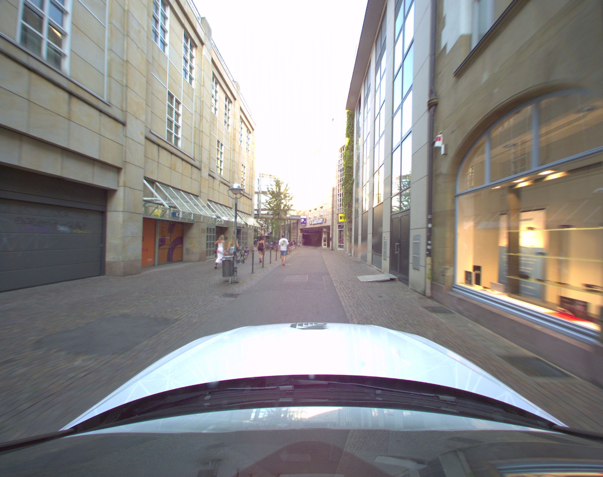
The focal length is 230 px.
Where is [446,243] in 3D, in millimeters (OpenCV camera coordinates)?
(3316, 148, 5304)

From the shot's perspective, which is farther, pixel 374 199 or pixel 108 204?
pixel 374 199

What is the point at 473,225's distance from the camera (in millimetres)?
5560

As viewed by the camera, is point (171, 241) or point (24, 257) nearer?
point (24, 257)

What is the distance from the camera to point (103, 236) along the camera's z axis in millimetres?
8213

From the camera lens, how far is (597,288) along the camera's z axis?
237 centimetres

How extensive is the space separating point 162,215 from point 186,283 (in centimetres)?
715

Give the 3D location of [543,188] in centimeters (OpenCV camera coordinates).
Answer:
(469, -94, 446)

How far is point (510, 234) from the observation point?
407 centimetres

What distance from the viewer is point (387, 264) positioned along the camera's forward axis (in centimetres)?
901

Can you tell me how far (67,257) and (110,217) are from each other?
179 centimetres

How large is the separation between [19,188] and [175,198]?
5693mm

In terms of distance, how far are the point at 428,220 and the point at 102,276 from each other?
10726mm

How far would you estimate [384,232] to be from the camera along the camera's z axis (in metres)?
9.66

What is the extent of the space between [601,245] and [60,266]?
1149 centimetres

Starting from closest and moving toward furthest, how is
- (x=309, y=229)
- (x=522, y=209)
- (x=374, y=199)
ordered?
(x=522, y=209) → (x=374, y=199) → (x=309, y=229)

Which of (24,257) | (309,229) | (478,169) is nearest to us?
(478,169)

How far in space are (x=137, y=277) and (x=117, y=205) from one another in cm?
269

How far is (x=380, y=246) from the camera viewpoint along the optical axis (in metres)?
10.5

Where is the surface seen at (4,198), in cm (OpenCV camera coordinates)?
(-743, -93, 557)

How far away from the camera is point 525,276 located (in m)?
3.79

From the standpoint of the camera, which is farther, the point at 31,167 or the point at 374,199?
the point at 374,199

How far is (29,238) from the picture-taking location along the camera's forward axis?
6106 millimetres
